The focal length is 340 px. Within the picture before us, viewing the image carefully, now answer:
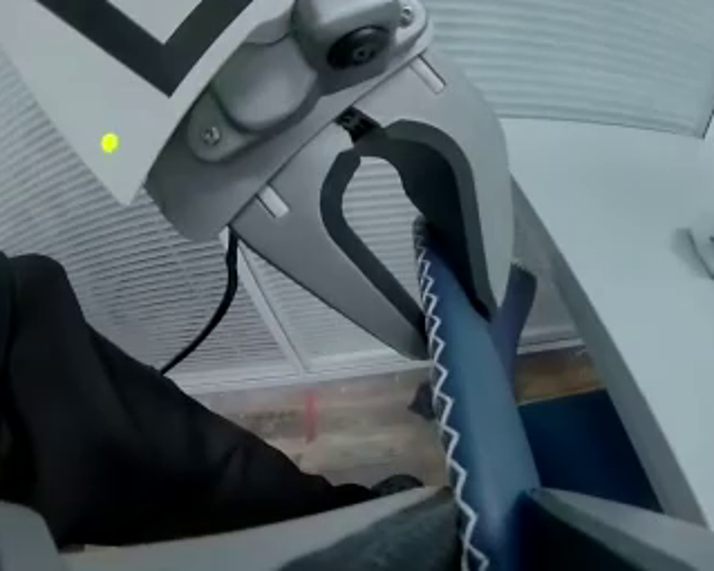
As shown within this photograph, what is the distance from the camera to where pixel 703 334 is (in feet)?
0.49

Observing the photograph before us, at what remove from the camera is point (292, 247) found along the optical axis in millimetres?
124

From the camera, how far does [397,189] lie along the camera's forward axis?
28.04 inches

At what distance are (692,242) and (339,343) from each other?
0.97 metres

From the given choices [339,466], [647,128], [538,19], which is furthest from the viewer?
[339,466]

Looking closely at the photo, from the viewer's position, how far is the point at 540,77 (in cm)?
51.4

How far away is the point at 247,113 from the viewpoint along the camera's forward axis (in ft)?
0.32

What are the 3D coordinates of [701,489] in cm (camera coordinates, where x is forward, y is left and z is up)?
(8.9, -16.2, -10.5)

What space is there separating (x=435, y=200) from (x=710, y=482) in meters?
0.21

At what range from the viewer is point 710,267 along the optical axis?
0.19 metres

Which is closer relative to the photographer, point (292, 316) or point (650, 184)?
point (650, 184)

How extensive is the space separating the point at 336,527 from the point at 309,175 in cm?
10.3

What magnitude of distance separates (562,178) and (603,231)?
4.87 inches

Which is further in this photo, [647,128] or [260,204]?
[647,128]

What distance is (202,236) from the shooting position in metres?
0.12

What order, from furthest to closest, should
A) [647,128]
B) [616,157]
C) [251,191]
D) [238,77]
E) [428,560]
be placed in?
[647,128], [616,157], [251,191], [238,77], [428,560]

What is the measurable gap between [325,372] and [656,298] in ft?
3.45

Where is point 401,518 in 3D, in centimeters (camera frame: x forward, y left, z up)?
(7.8, -0.7, -6.1)

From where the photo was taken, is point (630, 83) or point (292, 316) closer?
point (630, 83)

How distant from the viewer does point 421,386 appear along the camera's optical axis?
105.1 centimetres

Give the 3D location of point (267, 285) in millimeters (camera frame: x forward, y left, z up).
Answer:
(925, 230, 1)

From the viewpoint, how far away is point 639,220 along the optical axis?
0.26 metres

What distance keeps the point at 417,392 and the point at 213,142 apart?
1039mm
